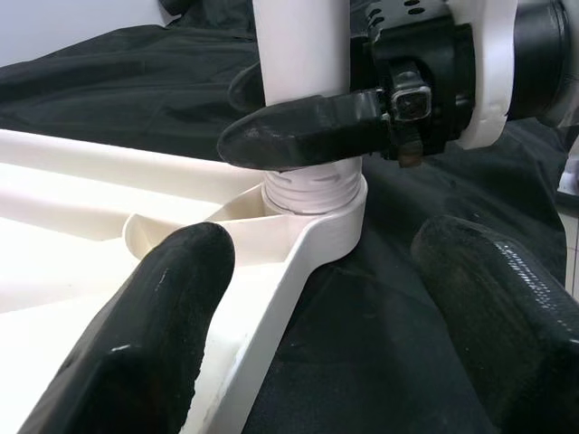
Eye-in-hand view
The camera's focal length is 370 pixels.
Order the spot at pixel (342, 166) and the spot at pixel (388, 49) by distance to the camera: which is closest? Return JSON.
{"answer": "spot at pixel (388, 49)"}
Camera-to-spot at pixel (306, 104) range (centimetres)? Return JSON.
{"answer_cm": 12.6}
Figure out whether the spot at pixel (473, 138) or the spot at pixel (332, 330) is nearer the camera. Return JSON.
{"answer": "spot at pixel (473, 138)"}
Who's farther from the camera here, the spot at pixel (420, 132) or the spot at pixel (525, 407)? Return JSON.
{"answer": "spot at pixel (420, 132)"}
